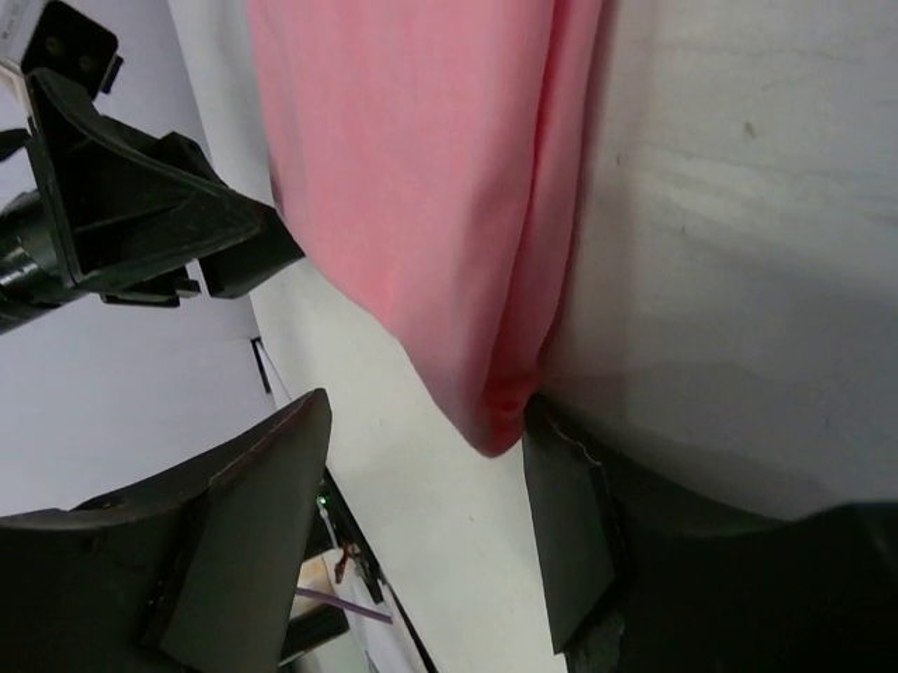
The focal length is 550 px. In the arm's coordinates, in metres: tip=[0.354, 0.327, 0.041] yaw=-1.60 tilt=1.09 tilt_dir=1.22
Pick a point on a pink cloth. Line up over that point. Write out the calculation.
Pink cloth: pixel (425, 118)
Going straight down, the gripper lands at: (504, 378)
Error right in the image: about -0.012 m
Error up in the image: about 0.071 m
Image right, in the arm's axes = (cos(yaw), sin(yaw)) = (cos(-1.60), sin(-1.60)) = (-0.029, -1.000)
Image up, in the arm's axes = (-sin(yaw), cos(yaw)) = (1.000, -0.029)
Move = error right * image right + error up * image up = -0.012 * (-0.029, -1.000) + 0.071 * (1.000, -0.029) = (0.071, 0.010) m
Target = tip + move = (0.354, 0.327) + (0.071, 0.010) = (0.425, 0.337) m
Length of the move = sqrt(0.071^2 + 0.010^2) = 0.072 m
Lined up already (within 0.02 m)? 0.072 >= 0.02, so no
